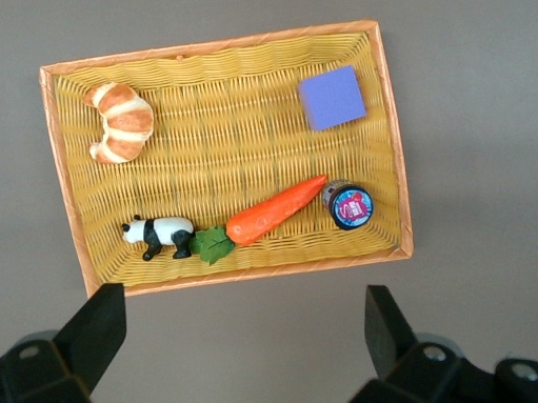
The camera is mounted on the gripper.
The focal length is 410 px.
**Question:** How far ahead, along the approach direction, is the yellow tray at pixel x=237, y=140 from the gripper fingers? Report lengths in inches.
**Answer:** About 14.7 in.

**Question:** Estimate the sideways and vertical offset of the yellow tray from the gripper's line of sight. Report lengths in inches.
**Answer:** 1.3 in to the left, 1.9 in up.

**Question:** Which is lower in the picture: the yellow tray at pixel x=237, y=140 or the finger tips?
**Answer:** The finger tips.

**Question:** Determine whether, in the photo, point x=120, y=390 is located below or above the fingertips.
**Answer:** Below.

